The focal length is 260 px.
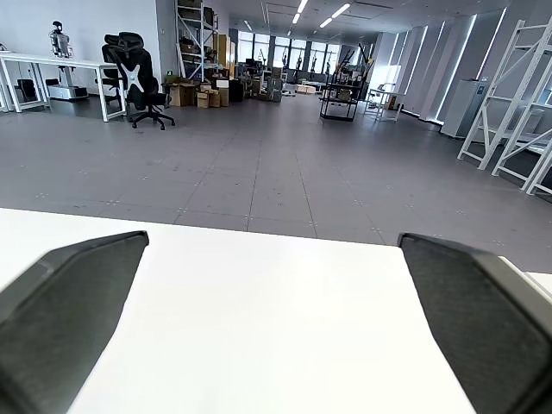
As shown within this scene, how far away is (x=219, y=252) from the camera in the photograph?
39.7 centimetres

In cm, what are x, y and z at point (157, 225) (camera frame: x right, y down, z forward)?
(-19.6, 0.7, 43.4)

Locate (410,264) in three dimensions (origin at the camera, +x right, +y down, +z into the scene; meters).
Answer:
(0.047, 0.015, 0.092)

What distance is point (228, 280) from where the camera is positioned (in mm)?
348

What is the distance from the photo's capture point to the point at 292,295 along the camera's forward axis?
341 mm

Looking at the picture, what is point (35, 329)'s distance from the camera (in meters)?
0.052

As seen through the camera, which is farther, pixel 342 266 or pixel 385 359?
pixel 342 266

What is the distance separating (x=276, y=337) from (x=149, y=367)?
0.409ft

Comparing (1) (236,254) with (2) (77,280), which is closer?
(2) (77,280)

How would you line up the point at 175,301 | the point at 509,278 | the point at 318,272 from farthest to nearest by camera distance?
the point at 318,272 > the point at 175,301 > the point at 509,278

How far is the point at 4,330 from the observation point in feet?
0.148

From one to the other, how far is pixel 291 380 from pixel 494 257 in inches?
9.22

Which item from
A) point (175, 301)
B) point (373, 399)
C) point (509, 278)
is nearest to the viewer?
point (509, 278)

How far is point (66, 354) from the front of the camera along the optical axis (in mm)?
60

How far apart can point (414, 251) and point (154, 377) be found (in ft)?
0.814

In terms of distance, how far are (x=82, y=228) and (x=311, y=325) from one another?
0.368m

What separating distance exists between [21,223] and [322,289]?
45.9 cm

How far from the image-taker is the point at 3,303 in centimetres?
4.9

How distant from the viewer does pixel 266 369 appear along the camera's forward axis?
0.253m

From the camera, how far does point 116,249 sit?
3.16 inches

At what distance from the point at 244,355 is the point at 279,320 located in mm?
59

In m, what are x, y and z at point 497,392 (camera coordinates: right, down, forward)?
(0.048, 0.037, 0.055)

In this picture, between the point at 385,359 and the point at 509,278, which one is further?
the point at 385,359
